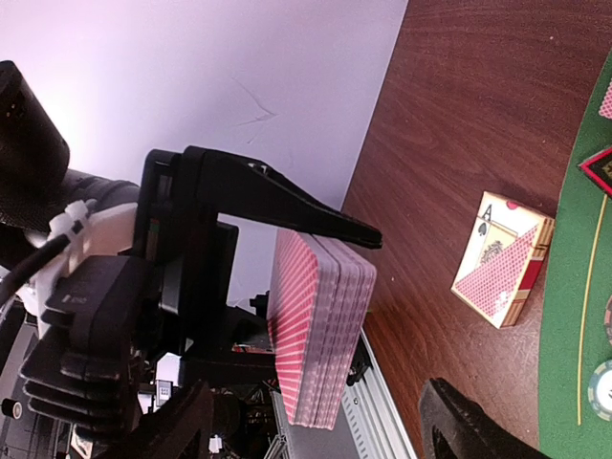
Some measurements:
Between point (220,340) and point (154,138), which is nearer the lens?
Point (220,340) is closest.
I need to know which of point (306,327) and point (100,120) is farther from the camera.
Point (100,120) is further away.
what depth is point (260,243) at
65.0 centimeters from the camera.
